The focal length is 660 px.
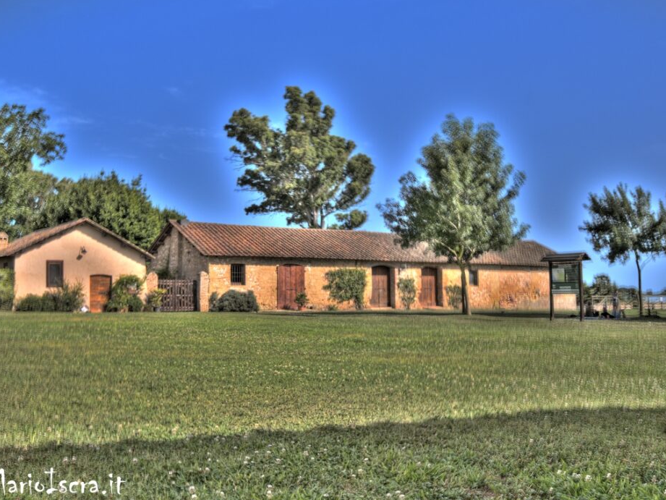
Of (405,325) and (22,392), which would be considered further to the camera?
(405,325)

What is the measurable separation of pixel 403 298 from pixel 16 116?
27998mm

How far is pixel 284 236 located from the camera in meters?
42.7

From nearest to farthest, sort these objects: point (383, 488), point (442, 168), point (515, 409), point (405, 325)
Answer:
point (383, 488)
point (515, 409)
point (405, 325)
point (442, 168)

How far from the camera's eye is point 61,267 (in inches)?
1460

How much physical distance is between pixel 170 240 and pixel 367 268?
1298 centimetres

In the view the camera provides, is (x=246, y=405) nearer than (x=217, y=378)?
Yes

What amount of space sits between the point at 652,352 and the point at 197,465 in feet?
47.7

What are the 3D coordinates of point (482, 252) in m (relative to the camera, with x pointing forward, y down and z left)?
(36.23, 0.12, -8.28)

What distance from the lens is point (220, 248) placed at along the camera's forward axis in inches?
1498

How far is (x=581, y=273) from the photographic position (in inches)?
1215

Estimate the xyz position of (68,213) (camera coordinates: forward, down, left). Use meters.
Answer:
(48.99, -2.71, 19.80)

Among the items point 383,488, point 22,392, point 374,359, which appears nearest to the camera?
point 383,488

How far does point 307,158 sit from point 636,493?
50.3 metres

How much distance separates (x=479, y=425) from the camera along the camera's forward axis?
7.21 metres

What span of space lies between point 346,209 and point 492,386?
159 ft

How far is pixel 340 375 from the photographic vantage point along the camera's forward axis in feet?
38.6

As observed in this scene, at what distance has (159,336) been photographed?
19.3m

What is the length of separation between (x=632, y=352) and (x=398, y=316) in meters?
15.7

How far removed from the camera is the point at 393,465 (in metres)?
5.56

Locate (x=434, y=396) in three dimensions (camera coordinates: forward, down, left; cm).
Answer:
(990, 220, -153)

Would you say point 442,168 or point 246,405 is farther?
point 442,168

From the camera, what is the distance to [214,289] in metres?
37.2
